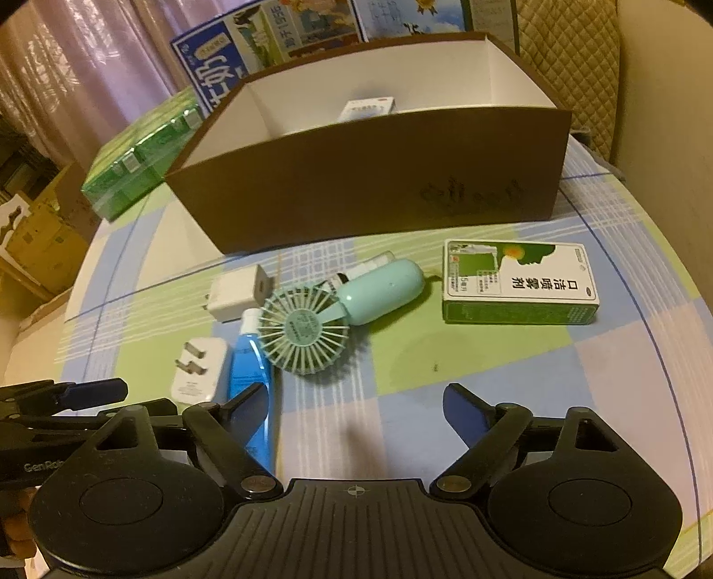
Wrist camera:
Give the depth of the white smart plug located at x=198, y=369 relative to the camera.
The depth is 23.7 cm.
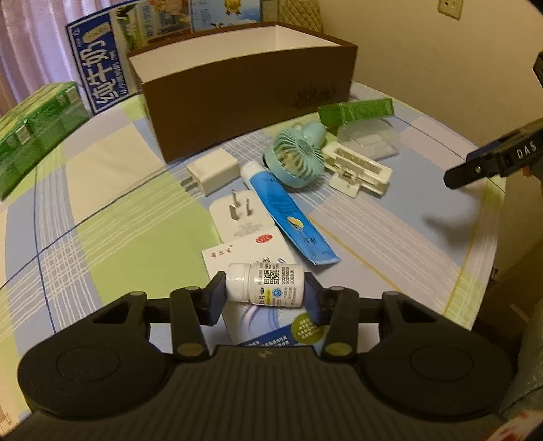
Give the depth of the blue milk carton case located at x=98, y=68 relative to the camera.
The depth is 36.6 cm.
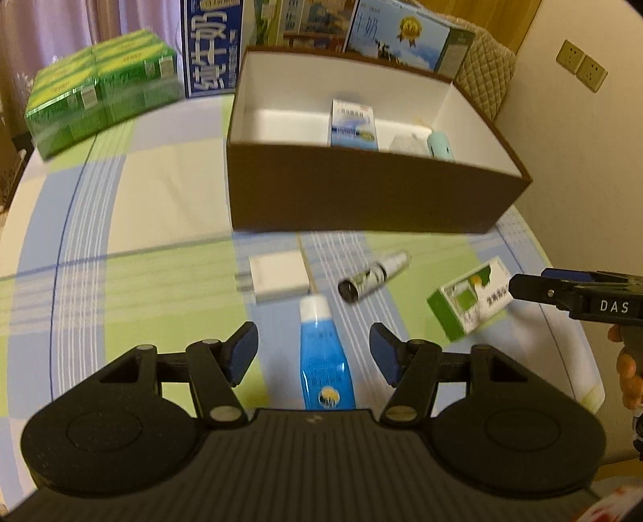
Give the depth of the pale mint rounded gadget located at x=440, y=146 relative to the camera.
The depth is 36.4 cm.
